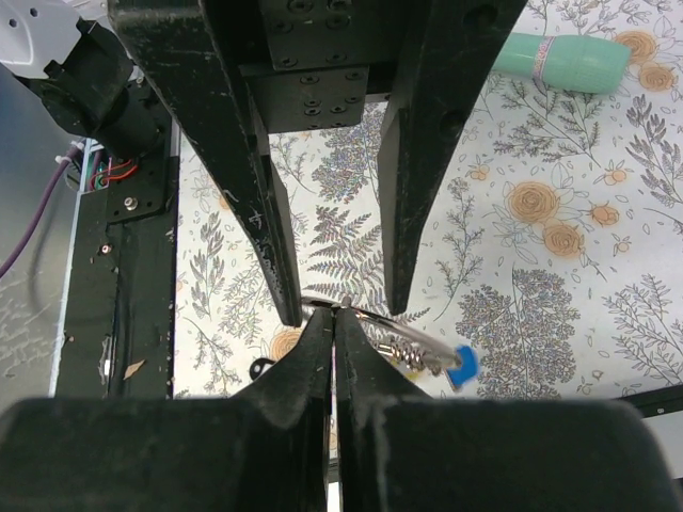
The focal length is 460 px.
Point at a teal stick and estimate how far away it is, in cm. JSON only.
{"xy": [564, 59], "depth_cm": 38.9}
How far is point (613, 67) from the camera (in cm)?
37.4
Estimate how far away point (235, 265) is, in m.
0.438
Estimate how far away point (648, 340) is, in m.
0.327
